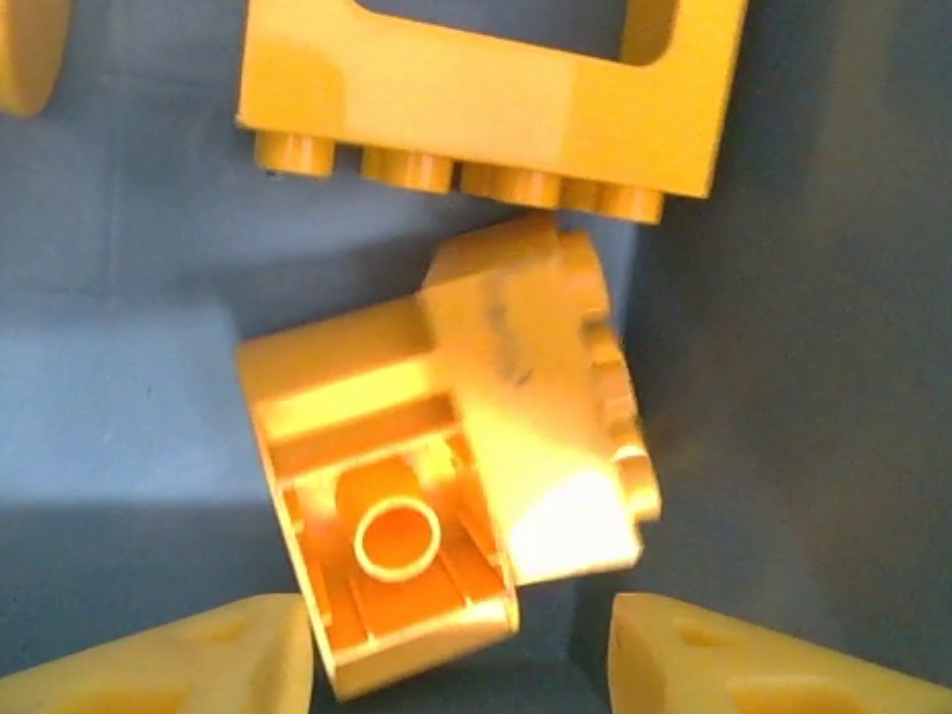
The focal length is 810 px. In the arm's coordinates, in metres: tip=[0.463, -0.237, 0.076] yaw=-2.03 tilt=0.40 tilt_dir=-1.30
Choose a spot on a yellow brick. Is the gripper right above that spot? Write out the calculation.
Yellow brick: at (439, 479)
Where the gripper would land: (400, 535)
Gap right in the image ≈ 0.008 m
Gap up in the image ≈ 0.007 m
Image right, in the arm's axes = (cos(yaw), sin(yaw)) = (cos(-2.03), sin(-2.03)) = (-0.443, -0.896)
Image up, in the arm's axes = (-sin(yaw), cos(yaw)) = (0.896, -0.443)
Move = gap right · image right + gap up · image up = 0.008 · (-0.443, -0.896) + 0.007 · (0.896, -0.443) = (0.003, -0.010) m
New position = tip + move = (0.463, -0.237) + (0.003, -0.010) = (0.466, -0.247) m
Length of the move = √(0.003² + (-0.010)²) = 0.010 m
Lined up (within 0.02 m)? 0.010 < 0.02, so yes
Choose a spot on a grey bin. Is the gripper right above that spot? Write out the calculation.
Grey bin: at (848, 254)
Where the gripper would land: (400, 535)
Gap right in the image ≈ 0.052 m
Gap up in the image ≈ 0.044 m
Image right, in the arm's axes = (cos(yaw), sin(yaw)) = (cos(-2.03), sin(-2.03)) = (-0.443, -0.896)
Image up, in the arm's axes = (-sin(yaw), cos(yaw)) = (0.896, -0.443)
Move = gap right · image right + gap up · image up = 0.052 · (-0.443, -0.896) + 0.044 · (0.896, -0.443) = (0.016, -0.066) m
New position = tip + move = (0.463, -0.237) + (0.016, -0.066) = (0.479, -0.303) m
Length of the move = √(0.016² + (-0.066)²) = 0.068 m
Lined up (within 0.02 m)? 0.068 ≥ 0.02, so no
